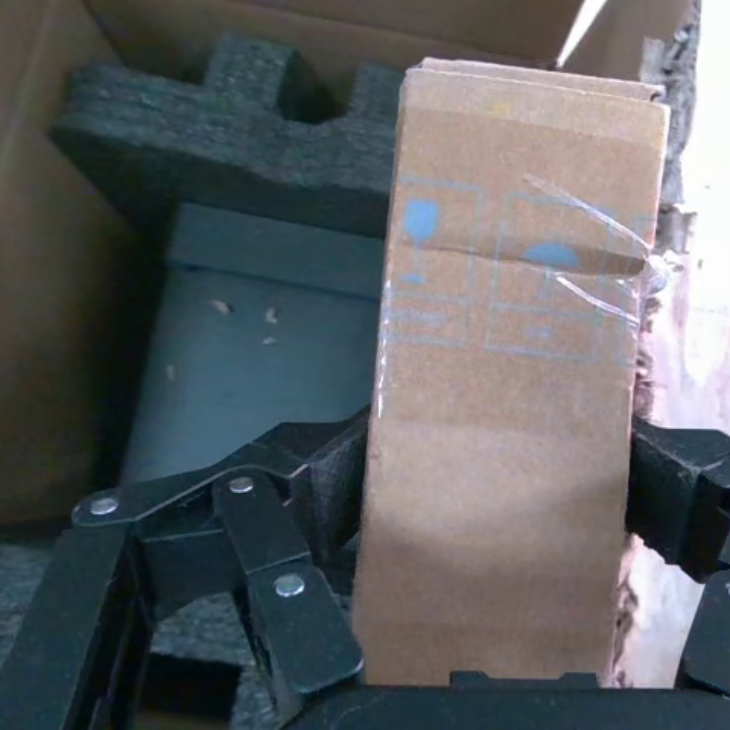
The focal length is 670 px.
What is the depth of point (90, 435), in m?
0.445
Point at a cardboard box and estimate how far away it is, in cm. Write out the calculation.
Location: (531, 145)
Edges: (377, 368), (630, 393)
Span in the image = sqrt((630 - 377)^2 + (393 - 368)^2) = 254 px
True span ≈ 4.9 cm
Depth = focal length * true span / span in the image = 670 * 4.9 / 254 = 12.9 cm
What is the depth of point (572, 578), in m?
0.128
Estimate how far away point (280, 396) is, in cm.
44.7
